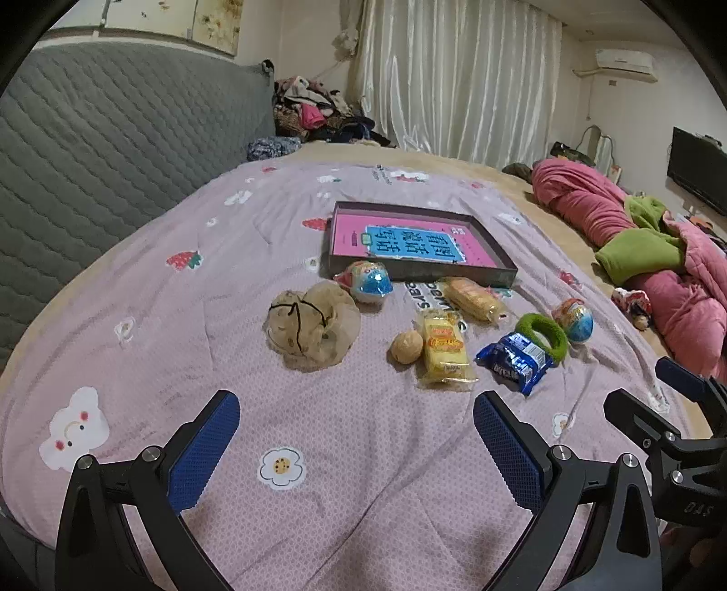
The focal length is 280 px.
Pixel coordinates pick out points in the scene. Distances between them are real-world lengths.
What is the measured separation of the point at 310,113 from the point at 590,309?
1879 millimetres

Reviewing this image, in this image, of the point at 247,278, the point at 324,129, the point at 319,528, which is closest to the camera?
the point at 319,528

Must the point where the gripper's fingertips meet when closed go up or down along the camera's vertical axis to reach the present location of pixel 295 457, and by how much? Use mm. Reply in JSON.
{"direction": "down", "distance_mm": 76}

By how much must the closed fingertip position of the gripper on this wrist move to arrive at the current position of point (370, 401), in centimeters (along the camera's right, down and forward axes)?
(1.0, 4.3, 10.6)

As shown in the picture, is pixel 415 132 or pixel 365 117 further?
pixel 415 132

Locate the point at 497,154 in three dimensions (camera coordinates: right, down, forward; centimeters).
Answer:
(148.7, -168.6, 241.1)

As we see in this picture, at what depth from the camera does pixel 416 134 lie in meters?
2.225

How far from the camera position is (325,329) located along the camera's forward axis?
0.872 feet

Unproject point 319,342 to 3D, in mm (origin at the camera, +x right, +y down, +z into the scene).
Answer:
(-36, 28, 257)

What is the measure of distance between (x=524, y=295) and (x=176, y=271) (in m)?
0.544

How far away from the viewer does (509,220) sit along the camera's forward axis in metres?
0.663

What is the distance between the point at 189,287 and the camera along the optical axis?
13.04 inches

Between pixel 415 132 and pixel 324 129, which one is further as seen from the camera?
pixel 415 132

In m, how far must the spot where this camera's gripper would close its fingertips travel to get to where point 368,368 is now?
0.139

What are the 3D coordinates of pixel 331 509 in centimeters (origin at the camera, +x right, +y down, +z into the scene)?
(-2.0, 14.0, 16.2)

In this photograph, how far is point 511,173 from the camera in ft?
5.192

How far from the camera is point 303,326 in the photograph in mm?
254

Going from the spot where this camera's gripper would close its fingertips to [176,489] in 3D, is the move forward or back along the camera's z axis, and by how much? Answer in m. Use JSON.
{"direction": "back", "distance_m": 0.077}

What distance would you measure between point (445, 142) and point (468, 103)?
0.520 m

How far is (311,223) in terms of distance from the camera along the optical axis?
0.525 metres

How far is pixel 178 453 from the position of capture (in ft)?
0.204

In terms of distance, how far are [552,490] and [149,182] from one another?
0.868 metres

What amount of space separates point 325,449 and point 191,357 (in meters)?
0.166

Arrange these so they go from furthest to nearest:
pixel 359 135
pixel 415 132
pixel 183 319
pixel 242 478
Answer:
pixel 415 132
pixel 359 135
pixel 183 319
pixel 242 478

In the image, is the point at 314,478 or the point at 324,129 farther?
the point at 324,129

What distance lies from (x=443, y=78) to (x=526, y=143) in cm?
119.8

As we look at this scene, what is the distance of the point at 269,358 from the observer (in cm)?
26.2
